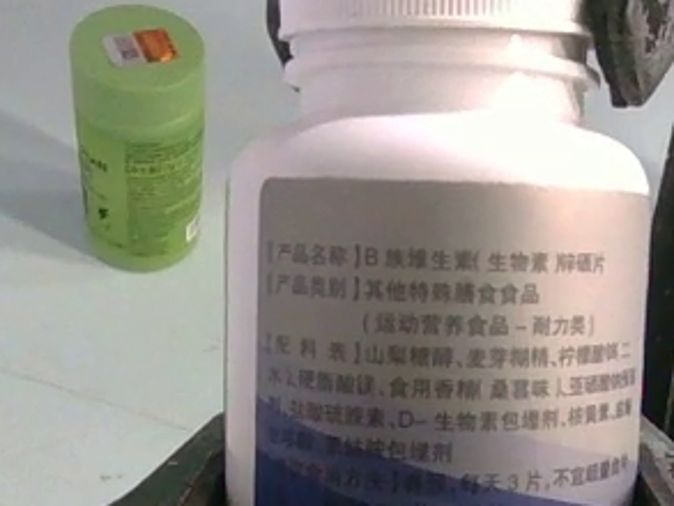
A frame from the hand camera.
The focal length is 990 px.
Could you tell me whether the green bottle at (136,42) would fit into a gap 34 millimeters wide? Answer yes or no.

no

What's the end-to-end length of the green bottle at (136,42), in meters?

0.11 meters

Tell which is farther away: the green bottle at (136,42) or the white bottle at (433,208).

the green bottle

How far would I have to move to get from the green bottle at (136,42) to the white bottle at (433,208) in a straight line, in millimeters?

309 millimeters

